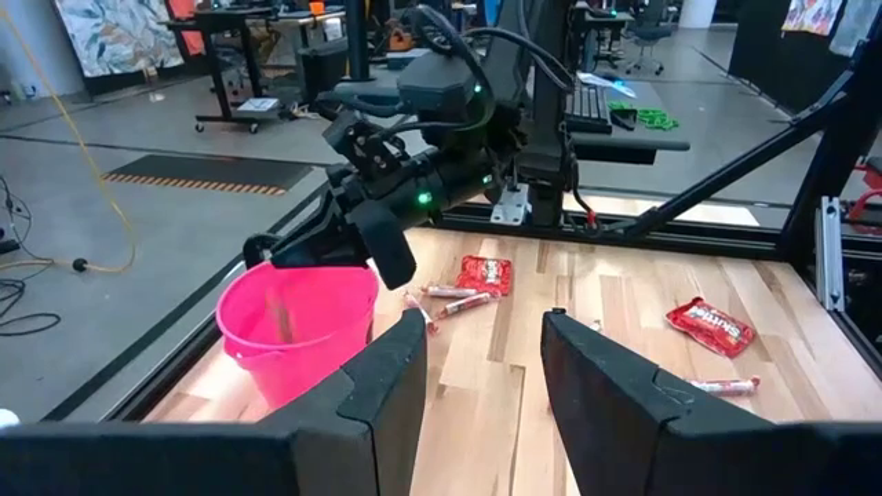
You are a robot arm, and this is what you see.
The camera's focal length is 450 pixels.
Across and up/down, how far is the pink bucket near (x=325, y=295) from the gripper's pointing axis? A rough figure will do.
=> 14 cm to the left / 16 cm down.
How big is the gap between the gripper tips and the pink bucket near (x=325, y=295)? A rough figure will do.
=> 41 cm.
